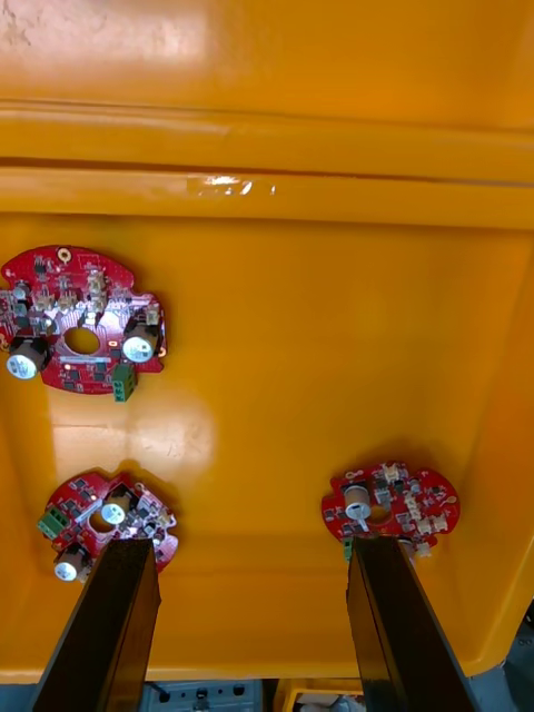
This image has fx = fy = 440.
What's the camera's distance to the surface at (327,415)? approx. 27.0cm
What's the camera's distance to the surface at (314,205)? approx. 15.5cm
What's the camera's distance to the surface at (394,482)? approx. 27.9cm
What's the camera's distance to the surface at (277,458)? approx. 28.3cm
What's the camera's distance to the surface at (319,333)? approx. 24.6cm
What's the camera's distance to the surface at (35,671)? approx. 26.8cm
